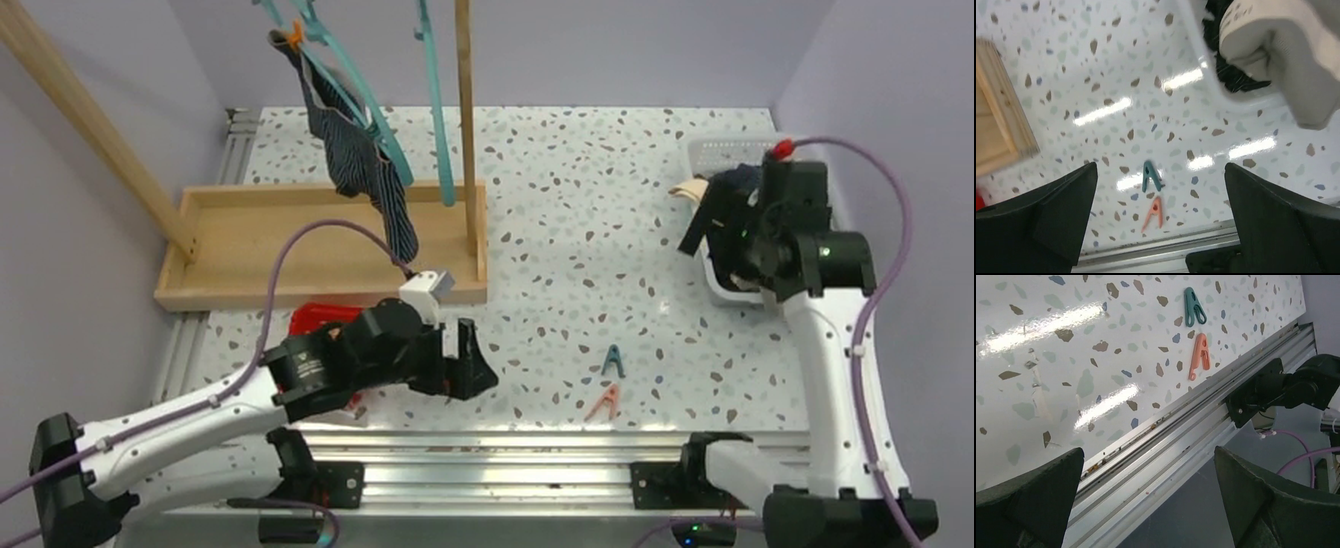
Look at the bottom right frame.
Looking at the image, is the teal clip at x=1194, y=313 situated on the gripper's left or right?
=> right
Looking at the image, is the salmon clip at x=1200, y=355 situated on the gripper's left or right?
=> right
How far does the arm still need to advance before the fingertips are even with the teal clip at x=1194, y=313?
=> 25.8 cm
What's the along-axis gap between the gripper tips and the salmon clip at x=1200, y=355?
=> 22.4 cm
